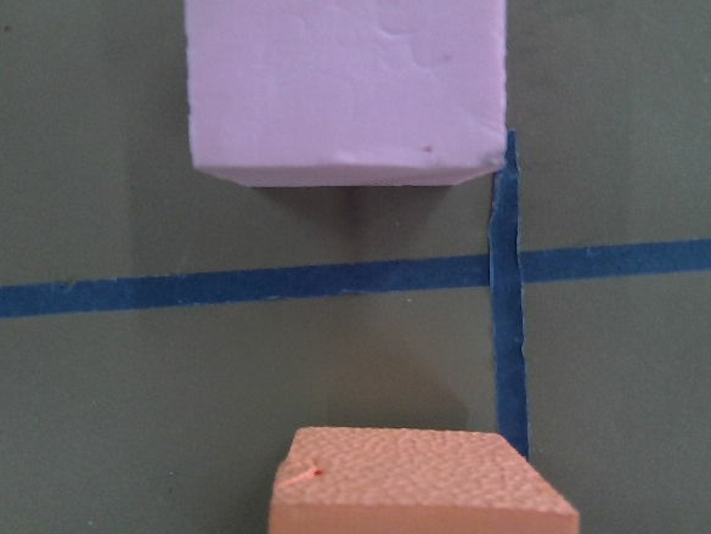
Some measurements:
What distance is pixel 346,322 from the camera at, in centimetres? 17.2 cm
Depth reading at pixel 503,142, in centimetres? 11.1 cm
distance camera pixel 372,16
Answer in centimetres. 10.8 cm
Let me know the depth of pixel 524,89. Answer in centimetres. 16.9 cm
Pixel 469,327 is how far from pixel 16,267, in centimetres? 13.8 cm
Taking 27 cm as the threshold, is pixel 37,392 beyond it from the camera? nope
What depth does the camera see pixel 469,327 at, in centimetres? 17.3 cm
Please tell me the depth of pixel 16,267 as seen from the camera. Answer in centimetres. 17.1 cm
